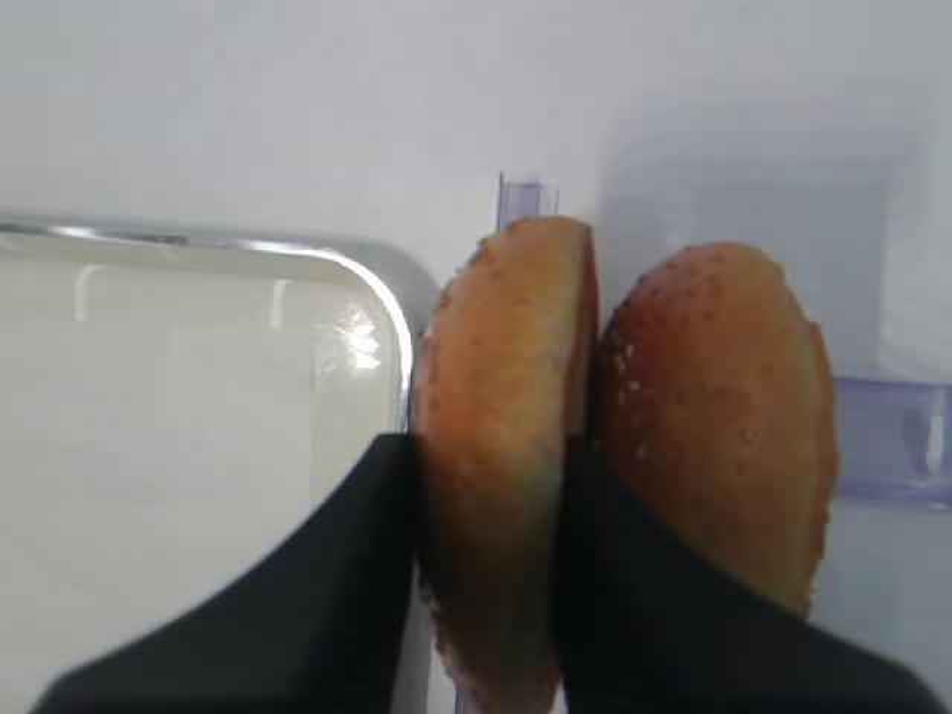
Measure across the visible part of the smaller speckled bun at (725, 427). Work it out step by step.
True size: about 4.0 cm
Endpoints: (596, 421), (837, 434)
Size in the image = sqrt((837 - 596)^2 + (434 - 421)^2) = 241 px
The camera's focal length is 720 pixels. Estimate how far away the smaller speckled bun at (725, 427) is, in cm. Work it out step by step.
Depth = focal length * true size / size in the image = 720 * 4.0 / 241 = 12.0 cm
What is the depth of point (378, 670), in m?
0.088
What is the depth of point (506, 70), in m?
0.206
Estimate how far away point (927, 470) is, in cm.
20.1
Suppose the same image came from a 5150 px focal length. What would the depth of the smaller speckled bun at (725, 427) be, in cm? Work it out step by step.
Depth = focal length * true size / size in the image = 5150 * 4.0 / 241 = 85.5 cm
